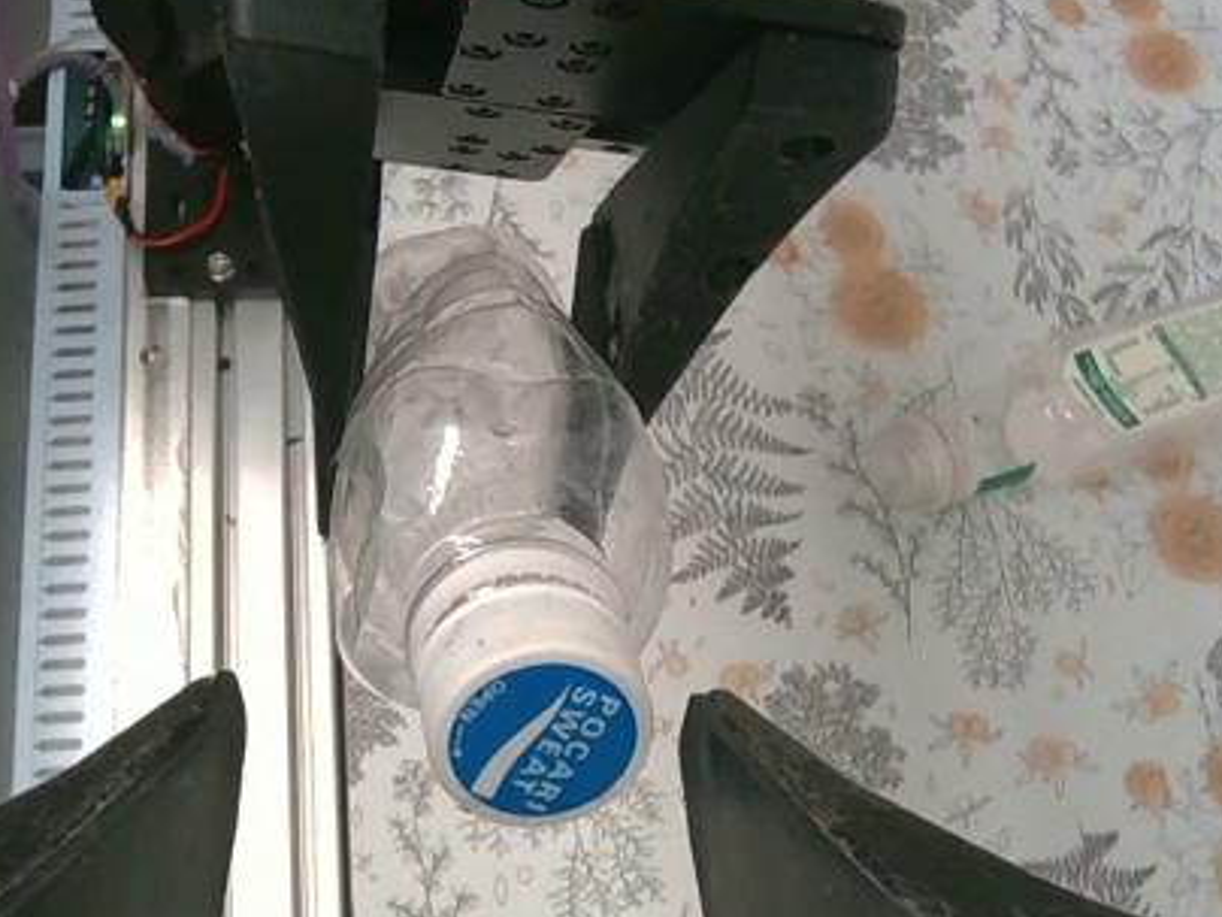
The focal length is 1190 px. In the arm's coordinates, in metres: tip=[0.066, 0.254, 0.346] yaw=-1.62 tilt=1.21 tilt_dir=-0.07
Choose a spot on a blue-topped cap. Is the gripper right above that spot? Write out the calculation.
Blue-topped cap: at (536, 730)
Spot straight below the gripper: (460, 711)
Offset right in the image ≈ 0.009 m
Offset up in the image ≈ -0.003 m
Image right, in the arm's axes = (cos(yaw), sin(yaw)) = (cos(-1.62), sin(-1.62)) = (-0.049, -0.999)
Image up, in the arm's axes = (-sin(yaw), cos(yaw)) = (0.999, -0.049)
Move = offset right × image right + offset up × image up = 0.009 × (-0.049, -0.999) + (-0.003) × (0.999, -0.049) = (-0.003, -0.009) m
New position = tip + move = (0.066, 0.254) + (-0.003, -0.009) = (0.063, 0.245) m
Length of the move = √((-0.003)² + (-0.009)²) = 0.009 m
Lined up (within 0.02 m)? 0.009 < 0.02, so yes
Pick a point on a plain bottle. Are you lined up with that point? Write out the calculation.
Plain bottle: at (485, 488)
Spot straight below the gripper: (460, 711)
Offset right in the image ≈ 0.004 m
Offset up in the image ≈ 0.037 m
Image right, in the arm's axes = (cos(yaw), sin(yaw)) = (cos(-1.62), sin(-1.62)) = (-0.049, -0.999)
Image up, in the arm's axes = (-sin(yaw), cos(yaw)) = (0.999, -0.049)
Move = offset right × image right + offset up × image up = 0.004 × (-0.049, -0.999) + 0.037 × (0.999, -0.049) = (0.037, -0.006) m
New position = tip + move = (0.066, 0.254) + (0.037, -0.006) = (0.103, 0.248) m
Length of the move = √(0.037² + (-0.006)²) = 0.037 m
Lined up (within 0.02 m)? 0.037 ≥ 0.02, so no
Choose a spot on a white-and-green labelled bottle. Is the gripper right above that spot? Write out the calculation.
White-and-green labelled bottle: at (1159, 376)
Spot straight below the gripper: (460, 711)
Offset right in the image ≈ 0.297 m
Offset up in the image ≈ 0.199 m
Image right, in the arm's axes = (cos(yaw), sin(yaw)) = (cos(-1.62), sin(-1.62)) = (-0.049, -0.999)
Image up, in the arm's axes = (-sin(yaw), cos(yaw)) = (0.999, -0.049)
Move = offset right × image right + offset up × image up = 0.297 × (-0.049, -0.999) + 0.199 × (0.999, -0.049) = (0.184, -0.306) m
New position = tip + move = (0.066, 0.254) + (0.184, -0.306) = (0.250, -0.052) m
Length of the move = √(0.184² + (-0.306)²) = 0.357 m
Lined up (within 0.02 m)? 0.357 ≥ 0.02, so no
